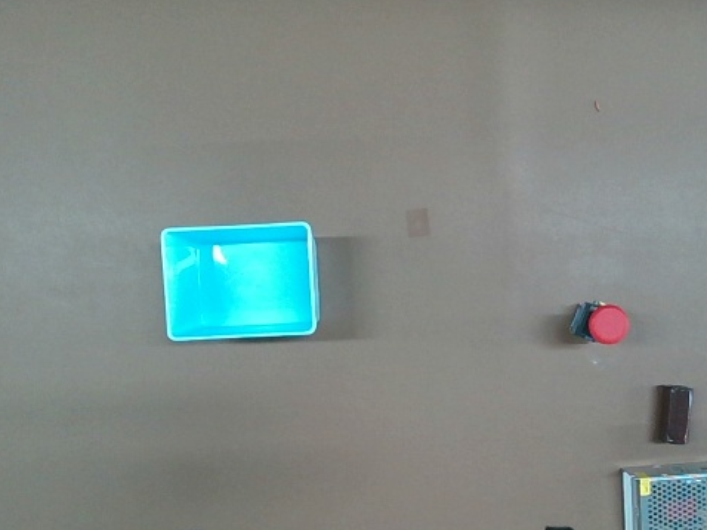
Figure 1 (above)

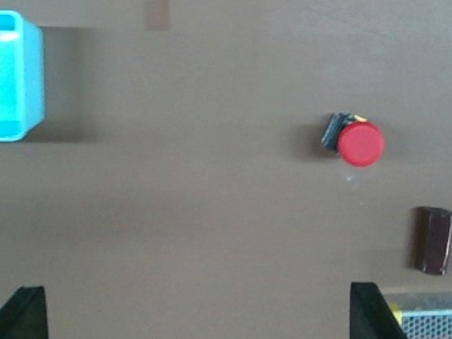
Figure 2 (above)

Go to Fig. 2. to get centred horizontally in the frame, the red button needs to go left.
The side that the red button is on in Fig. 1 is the right.
